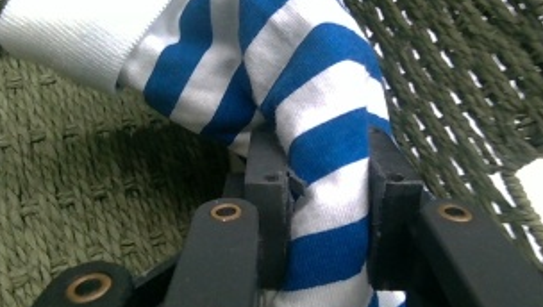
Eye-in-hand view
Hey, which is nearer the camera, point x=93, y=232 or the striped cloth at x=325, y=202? striped cloth at x=325, y=202
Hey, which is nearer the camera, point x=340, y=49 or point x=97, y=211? point x=340, y=49
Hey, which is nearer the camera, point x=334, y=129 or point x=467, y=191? point x=334, y=129
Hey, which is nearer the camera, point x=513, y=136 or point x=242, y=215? point x=242, y=215
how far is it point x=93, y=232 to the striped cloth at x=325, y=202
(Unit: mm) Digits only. 111
